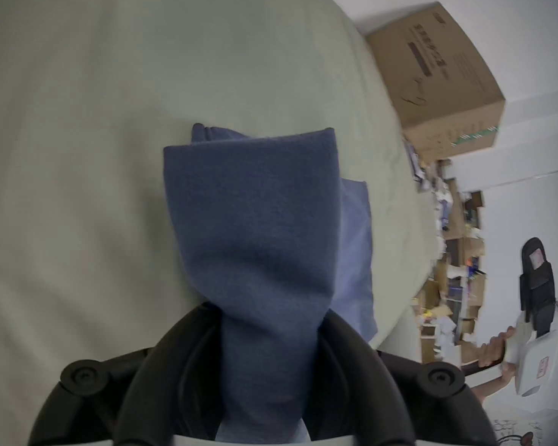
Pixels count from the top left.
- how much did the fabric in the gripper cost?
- can't tell from the photo
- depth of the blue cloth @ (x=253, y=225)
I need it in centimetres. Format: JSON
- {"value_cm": 8.0}
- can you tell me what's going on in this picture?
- a black gripper is holding up a piece of blue fabric over a pale, cream-coloured surface. there's a cardboard box near the top right and a cluttered area with more boxes beyond it. at the right edge, a hand is holding a white and black device.
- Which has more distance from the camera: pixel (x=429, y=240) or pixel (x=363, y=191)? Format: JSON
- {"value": "pixel (x=429, y=240)"}
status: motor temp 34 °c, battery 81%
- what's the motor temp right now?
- 34 °c
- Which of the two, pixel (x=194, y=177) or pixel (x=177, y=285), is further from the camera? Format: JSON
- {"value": "pixel (x=177, y=285)"}
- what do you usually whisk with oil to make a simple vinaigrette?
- vinegar
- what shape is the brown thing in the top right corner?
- it's boxy, like a rectangular block.
